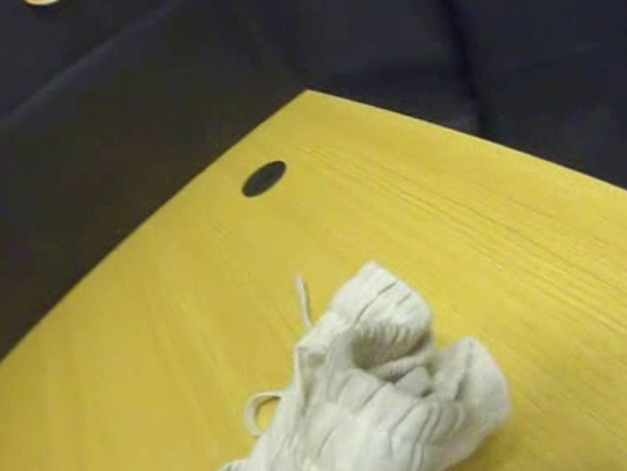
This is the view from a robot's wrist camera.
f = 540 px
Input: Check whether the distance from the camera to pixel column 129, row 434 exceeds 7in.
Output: Yes
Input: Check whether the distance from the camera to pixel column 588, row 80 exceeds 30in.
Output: No
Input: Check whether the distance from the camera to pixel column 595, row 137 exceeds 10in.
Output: Yes
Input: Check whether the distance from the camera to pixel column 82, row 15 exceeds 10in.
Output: Yes
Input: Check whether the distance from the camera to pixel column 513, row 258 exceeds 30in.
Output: No
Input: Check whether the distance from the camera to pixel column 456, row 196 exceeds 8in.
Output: Yes
